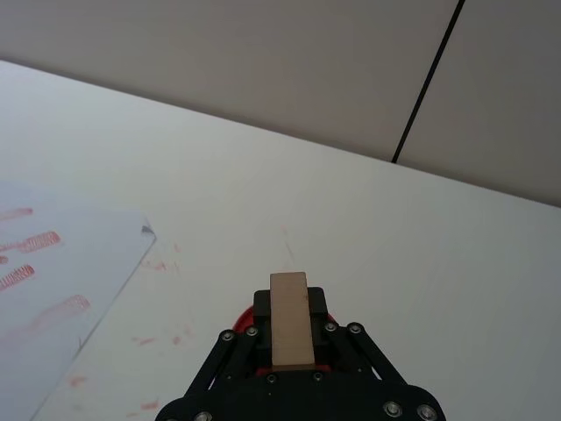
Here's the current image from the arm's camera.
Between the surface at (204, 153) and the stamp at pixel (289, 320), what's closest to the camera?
The stamp at pixel (289, 320)

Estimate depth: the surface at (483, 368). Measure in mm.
Around 205 millimetres

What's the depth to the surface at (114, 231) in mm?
Around 242 millimetres

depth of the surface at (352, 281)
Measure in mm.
Around 242 millimetres

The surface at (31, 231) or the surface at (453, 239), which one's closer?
The surface at (31, 231)

